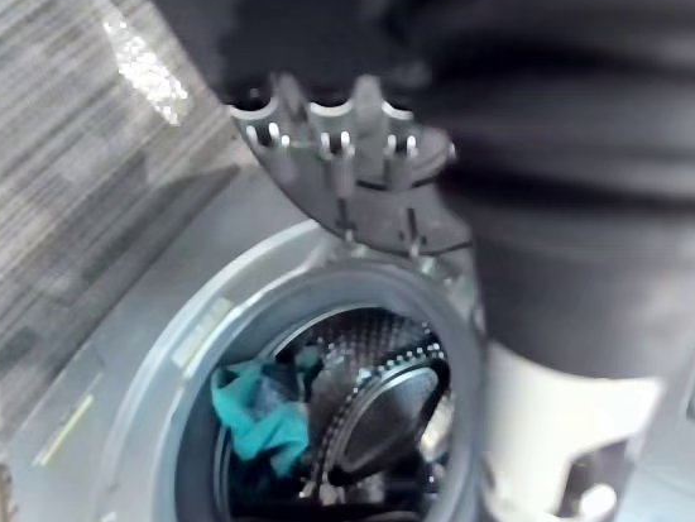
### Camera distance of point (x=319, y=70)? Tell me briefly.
3.1 in or so.

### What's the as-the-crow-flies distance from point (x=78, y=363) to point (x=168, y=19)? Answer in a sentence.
That's roughly 24.6 in.

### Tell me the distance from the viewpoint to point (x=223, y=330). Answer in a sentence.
It's about 18.2 in away.

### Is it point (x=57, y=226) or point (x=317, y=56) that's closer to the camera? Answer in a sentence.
Point (x=317, y=56) sits closer.

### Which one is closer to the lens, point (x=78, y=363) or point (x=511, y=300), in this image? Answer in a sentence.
It looks like point (x=511, y=300) is nearer.

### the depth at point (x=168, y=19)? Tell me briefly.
About 3.2 in from the camera.

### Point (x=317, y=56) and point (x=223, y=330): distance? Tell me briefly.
Looks like 17.0 in.

